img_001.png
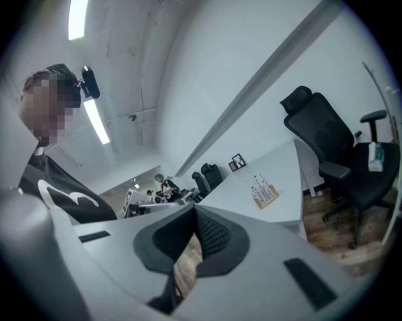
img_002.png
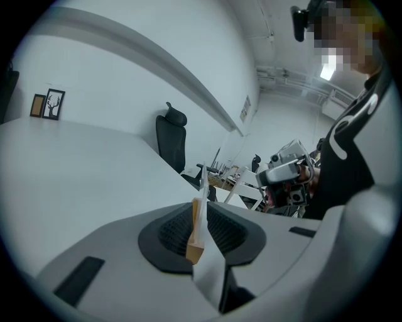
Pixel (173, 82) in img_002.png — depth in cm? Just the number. 75
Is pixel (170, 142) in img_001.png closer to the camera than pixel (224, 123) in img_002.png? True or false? false
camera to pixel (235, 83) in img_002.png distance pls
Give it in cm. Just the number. 119
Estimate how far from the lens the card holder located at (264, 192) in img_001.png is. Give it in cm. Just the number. 35
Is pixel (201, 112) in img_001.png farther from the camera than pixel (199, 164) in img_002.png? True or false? true
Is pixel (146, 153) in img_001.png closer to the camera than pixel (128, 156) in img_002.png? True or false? false
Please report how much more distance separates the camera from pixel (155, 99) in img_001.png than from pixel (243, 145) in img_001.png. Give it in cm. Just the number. 74
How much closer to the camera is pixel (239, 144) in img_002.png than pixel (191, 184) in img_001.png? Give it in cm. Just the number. 50
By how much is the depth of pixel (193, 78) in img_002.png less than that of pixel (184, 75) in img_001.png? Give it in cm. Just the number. 44
